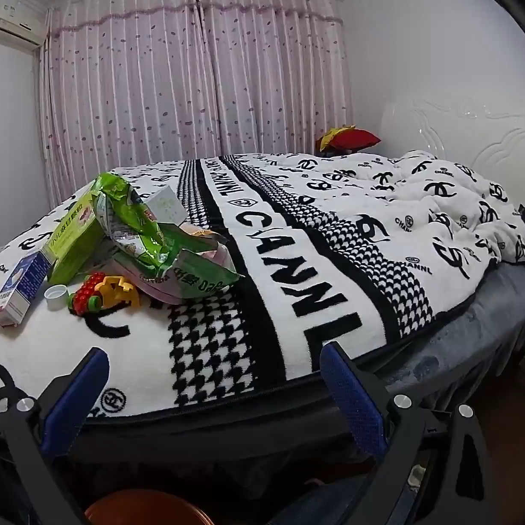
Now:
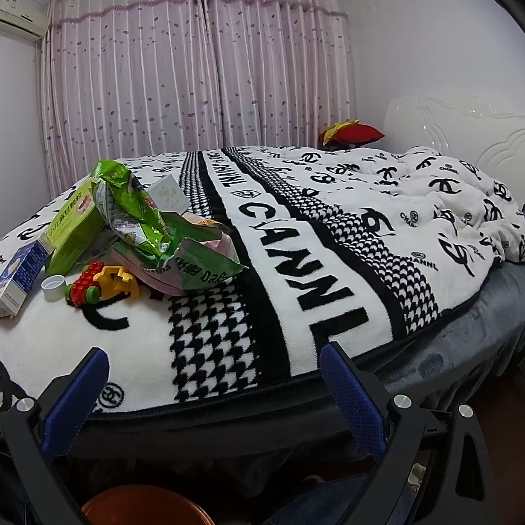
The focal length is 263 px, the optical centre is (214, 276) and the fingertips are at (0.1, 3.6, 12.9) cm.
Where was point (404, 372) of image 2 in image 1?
[399, 375]
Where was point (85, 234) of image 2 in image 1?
[86, 245]
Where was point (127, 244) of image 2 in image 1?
[127, 255]
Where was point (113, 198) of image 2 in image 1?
[113, 210]
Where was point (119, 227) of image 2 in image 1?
[119, 238]
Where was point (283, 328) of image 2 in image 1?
[278, 334]
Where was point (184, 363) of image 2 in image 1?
[183, 368]
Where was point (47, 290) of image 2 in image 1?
[49, 299]
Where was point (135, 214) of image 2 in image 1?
[134, 226]
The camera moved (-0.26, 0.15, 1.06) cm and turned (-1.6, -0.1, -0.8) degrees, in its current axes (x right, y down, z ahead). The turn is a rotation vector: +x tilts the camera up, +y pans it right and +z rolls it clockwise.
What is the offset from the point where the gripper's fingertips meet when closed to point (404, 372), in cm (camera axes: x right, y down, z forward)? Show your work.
Match in image 1: (399, 375)
Lens distortion: too large to triangulate
Depth ≈ 24.2 cm
Right of the camera ≈ 23.1 cm
Down from the camera ≈ 11.7 cm
Offset = (right, down, depth) - fingertips = (23.1, 11.7, 24.2) - (0.1, 3.6, 12.9) = (23.0, 8.1, 11.3) cm
Would closing now pinch that exact spot? no
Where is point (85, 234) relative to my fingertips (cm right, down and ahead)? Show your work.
Match in image 1: (86, 245)
Lens distortion: too large to triangulate
Depth ≈ 30.8 cm
Right of the camera ≈ -16.7 cm
Down from the camera ≈ -5.4 cm
Offset = (right, down, depth) - fingertips = (-16.7, -5.4, 30.8) - (0.1, 3.6, 12.9) = (-16.8, -9.0, 17.9) cm
Would closing now pinch that exact spot? no
